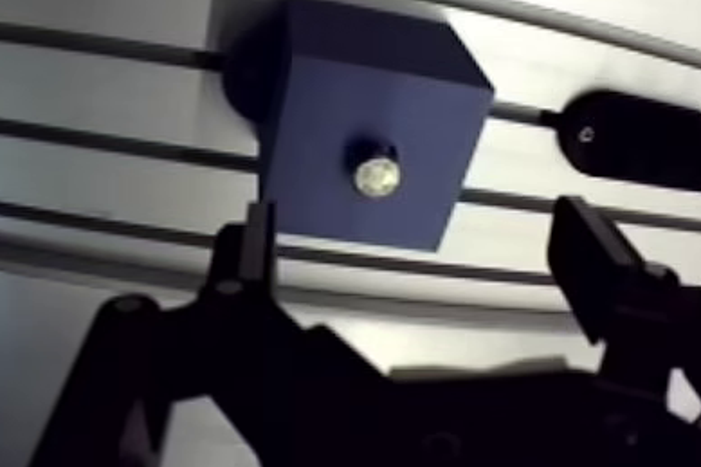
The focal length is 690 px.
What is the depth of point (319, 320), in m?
0.38
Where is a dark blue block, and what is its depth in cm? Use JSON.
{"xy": [386, 87], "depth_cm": 23.9}
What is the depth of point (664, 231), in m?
0.37
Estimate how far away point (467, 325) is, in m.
0.38
